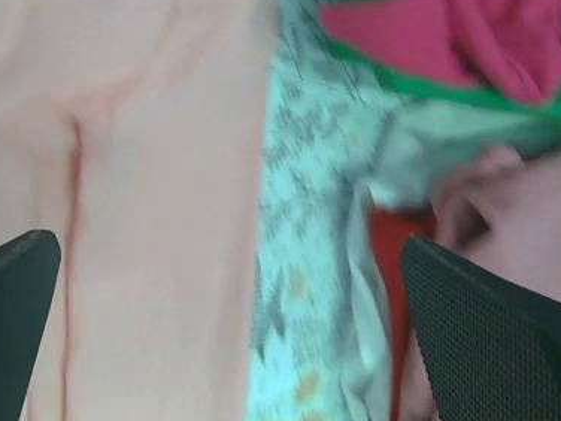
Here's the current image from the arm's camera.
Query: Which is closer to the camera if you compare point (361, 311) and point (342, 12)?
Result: point (342, 12)
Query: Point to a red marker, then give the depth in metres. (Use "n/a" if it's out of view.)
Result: n/a
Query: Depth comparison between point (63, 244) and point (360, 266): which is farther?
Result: point (360, 266)
